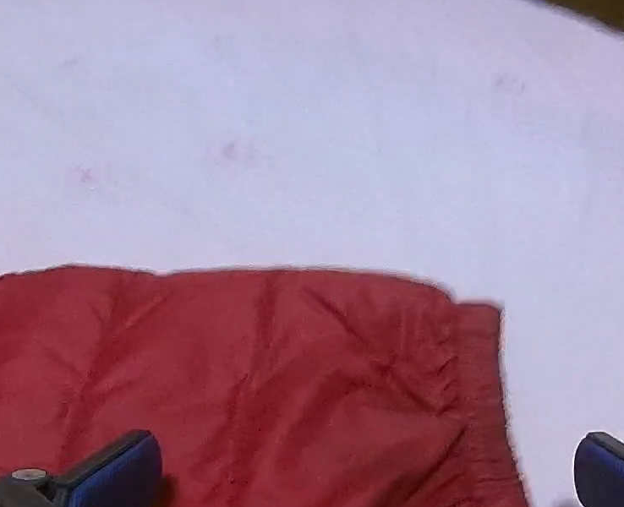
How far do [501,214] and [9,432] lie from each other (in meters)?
0.202

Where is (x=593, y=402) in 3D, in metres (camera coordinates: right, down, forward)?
(0.088, 0.047, 0.182)

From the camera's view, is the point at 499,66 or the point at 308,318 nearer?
the point at 308,318

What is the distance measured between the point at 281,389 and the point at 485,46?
0.296 meters

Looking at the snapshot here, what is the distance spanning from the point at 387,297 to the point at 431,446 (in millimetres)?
57

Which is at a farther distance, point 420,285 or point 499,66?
point 499,66

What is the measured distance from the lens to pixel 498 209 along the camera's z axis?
0.257 metres

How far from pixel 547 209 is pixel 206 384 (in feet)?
0.530

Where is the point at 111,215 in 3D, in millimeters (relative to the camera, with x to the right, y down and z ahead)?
(-88, -17, 267)

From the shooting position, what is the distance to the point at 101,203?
27.4cm

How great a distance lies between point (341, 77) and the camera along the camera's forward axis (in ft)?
1.151

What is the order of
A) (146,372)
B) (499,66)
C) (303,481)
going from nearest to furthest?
1. (303,481)
2. (146,372)
3. (499,66)

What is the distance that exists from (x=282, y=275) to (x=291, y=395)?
0.159ft

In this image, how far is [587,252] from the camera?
235mm

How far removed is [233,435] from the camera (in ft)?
0.545

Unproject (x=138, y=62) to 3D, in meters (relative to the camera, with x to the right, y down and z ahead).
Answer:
(-0.113, -0.122, 0.384)

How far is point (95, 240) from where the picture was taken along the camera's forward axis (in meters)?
0.254

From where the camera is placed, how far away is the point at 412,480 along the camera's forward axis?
152 mm

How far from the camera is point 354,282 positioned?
20.5cm

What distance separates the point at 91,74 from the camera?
0.378m

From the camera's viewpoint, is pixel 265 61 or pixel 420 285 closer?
pixel 420 285

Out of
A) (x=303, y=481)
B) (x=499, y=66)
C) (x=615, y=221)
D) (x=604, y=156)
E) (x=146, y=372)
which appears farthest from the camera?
(x=499, y=66)

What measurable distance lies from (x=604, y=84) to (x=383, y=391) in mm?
275
